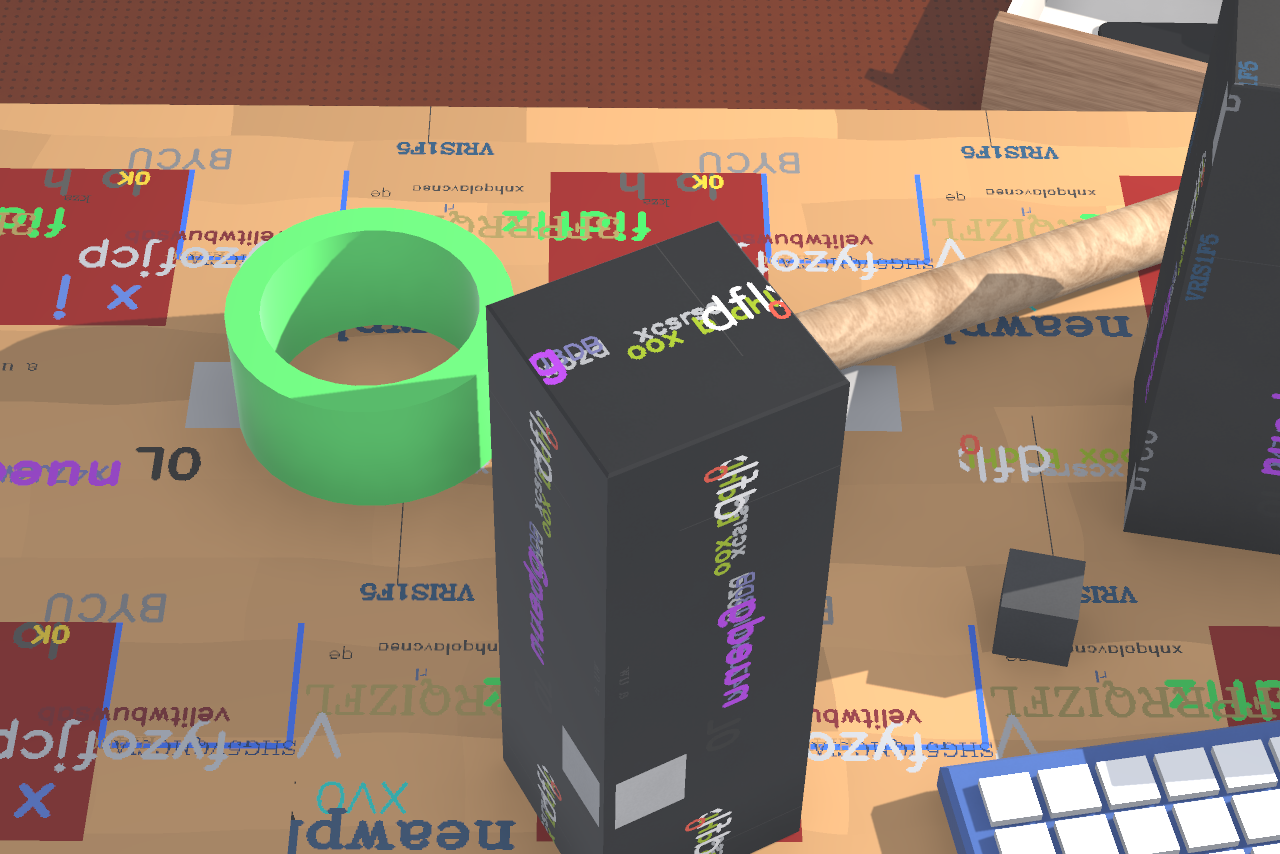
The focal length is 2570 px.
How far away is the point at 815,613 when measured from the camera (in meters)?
0.720

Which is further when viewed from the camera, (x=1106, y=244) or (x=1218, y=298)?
(x=1106, y=244)

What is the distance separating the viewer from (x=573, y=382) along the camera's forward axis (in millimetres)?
650

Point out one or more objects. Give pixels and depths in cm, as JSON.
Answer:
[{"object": "block", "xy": [1039, 607], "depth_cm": 83.5}]

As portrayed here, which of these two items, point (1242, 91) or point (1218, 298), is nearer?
point (1242, 91)

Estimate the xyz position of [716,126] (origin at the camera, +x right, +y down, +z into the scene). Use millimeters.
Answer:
(31, -120, 1029)

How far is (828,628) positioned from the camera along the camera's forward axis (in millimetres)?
859

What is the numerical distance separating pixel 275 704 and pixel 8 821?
0.299 ft

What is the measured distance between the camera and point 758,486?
0.664 meters

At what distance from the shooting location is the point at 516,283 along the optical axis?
3.172 ft

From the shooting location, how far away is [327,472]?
0.882 m

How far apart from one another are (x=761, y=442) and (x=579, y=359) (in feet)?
0.167

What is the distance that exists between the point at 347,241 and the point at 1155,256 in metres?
0.301

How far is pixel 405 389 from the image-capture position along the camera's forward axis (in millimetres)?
864

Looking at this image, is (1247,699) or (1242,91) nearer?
(1242,91)

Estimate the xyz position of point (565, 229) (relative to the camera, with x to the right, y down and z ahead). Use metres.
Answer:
(-0.029, -0.076, 0.987)

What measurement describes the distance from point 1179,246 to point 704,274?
0.731ft

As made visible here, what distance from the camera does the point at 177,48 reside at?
201.9cm
